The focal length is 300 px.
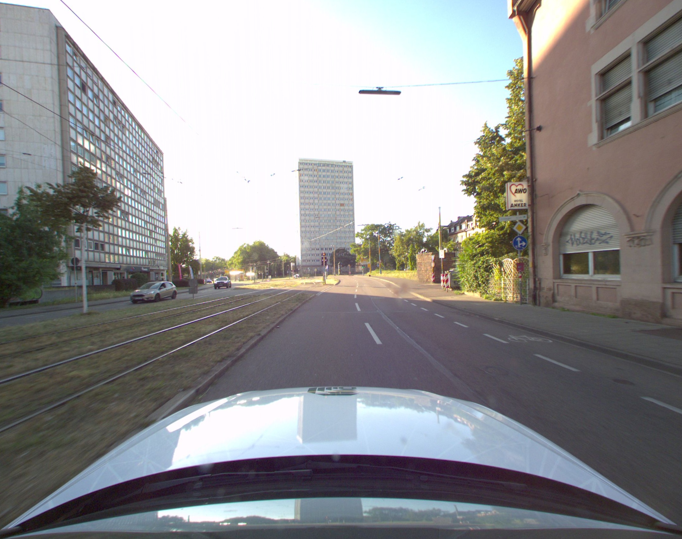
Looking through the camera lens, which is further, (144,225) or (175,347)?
(144,225)

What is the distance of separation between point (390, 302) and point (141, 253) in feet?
184

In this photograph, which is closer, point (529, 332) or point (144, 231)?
point (529, 332)

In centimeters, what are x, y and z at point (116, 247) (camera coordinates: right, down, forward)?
(-3518, -348, 4515)

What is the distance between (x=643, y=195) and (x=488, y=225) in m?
13.0

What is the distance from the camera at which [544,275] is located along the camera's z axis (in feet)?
39.6

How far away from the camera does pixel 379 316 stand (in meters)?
11.2

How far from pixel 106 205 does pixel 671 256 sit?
18515 mm

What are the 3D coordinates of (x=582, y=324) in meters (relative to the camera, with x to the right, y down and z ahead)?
(6.34, 1.44, 8.14)

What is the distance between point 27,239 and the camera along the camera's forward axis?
1787cm

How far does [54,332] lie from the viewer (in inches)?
328

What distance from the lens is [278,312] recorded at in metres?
11.4

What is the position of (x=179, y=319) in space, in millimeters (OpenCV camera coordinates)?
(-5744, 1743, 10301)

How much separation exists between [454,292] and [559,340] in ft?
45.9

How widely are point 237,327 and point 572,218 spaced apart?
11841 millimetres

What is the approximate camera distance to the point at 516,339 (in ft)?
23.4

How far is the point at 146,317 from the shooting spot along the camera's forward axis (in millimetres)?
10986

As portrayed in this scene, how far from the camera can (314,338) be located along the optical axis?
7345 millimetres

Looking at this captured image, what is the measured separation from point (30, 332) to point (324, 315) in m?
9.09

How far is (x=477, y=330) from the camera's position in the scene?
27.1ft

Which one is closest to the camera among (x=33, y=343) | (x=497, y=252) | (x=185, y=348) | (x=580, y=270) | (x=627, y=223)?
(x=185, y=348)

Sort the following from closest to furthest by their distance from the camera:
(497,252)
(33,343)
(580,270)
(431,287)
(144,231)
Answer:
1. (33,343)
2. (580,270)
3. (497,252)
4. (431,287)
5. (144,231)

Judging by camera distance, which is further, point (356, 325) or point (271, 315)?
point (271, 315)
